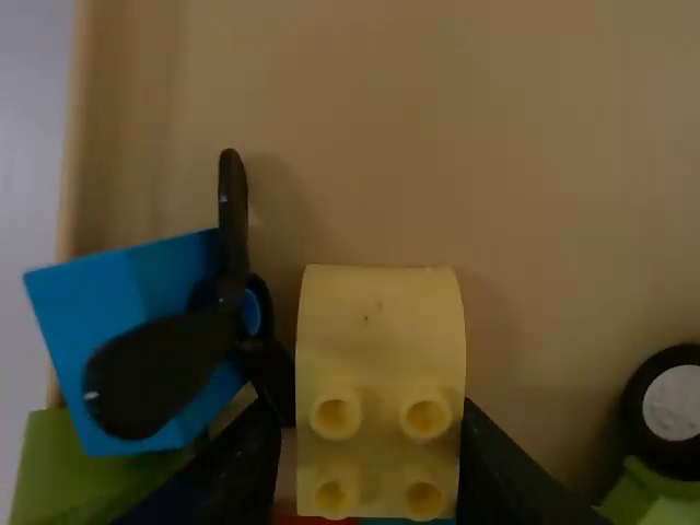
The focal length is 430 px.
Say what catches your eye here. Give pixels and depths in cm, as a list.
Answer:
- green block (55, 471): 7.0 cm
- blue block (89, 301): 5.9 cm
- wheel (675, 404): 8.7 cm
- pale yellow block (382, 301): 8.1 cm

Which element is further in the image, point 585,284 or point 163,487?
point 585,284

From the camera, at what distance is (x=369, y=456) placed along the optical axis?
0.265ft

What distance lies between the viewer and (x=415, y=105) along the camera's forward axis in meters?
0.092

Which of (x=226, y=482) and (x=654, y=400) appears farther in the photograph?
(x=654, y=400)

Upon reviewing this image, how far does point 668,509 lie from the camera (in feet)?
0.261

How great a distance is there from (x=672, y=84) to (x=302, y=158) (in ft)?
0.270

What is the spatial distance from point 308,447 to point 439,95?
0.253ft

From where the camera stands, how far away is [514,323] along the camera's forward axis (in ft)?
0.325

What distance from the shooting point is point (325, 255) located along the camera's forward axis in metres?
0.096

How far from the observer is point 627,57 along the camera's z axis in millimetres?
91

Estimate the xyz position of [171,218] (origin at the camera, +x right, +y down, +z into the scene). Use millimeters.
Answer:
(-42, -11, 95)

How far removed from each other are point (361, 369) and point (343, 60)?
6.4cm

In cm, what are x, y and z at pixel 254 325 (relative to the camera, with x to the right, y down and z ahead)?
(-2.0, 1.1, 8.1)

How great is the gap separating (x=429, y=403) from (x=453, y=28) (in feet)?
0.252

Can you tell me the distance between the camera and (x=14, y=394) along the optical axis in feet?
0.333

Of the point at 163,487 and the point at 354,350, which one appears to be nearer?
the point at 163,487

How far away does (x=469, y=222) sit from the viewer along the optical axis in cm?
9.6
